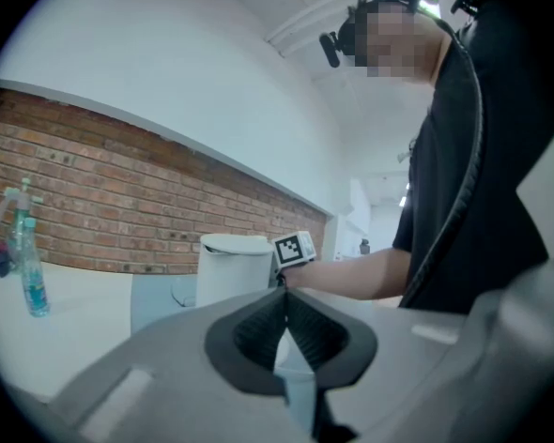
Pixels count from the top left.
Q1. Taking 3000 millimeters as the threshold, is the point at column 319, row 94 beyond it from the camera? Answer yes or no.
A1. no

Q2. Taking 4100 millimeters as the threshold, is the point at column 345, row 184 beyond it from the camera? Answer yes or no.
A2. no

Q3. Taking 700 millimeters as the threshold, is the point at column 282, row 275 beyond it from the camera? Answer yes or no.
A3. no

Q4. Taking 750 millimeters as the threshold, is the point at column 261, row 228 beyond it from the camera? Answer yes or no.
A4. yes

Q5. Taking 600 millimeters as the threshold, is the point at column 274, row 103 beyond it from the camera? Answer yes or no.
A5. yes

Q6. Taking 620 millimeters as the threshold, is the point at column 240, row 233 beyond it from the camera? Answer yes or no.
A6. yes

